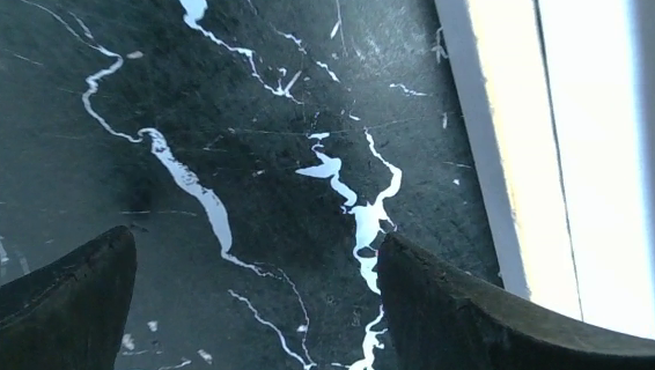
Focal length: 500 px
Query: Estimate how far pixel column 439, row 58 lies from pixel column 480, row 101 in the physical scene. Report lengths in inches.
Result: 0.7 in.
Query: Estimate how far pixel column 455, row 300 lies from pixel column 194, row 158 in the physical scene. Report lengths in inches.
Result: 3.3 in.
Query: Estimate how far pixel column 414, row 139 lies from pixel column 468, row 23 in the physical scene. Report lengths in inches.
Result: 1.4 in.
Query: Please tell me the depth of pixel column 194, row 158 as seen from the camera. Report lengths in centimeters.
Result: 14.4 cm.
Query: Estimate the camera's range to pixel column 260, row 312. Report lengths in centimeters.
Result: 17.5 cm.
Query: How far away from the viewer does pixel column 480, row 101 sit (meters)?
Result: 0.150 m.
